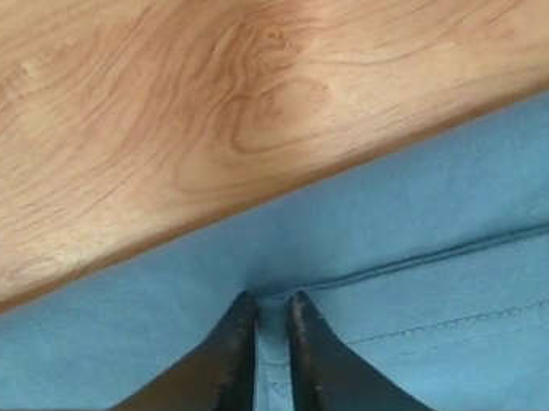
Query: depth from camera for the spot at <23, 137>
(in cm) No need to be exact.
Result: 14
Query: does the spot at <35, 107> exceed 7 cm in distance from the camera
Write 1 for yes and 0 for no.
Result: 1
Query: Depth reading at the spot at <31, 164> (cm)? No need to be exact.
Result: 14
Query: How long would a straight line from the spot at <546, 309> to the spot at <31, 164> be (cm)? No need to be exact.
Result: 13
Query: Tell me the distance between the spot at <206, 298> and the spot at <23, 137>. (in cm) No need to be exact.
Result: 6
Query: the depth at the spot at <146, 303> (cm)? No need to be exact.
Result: 15
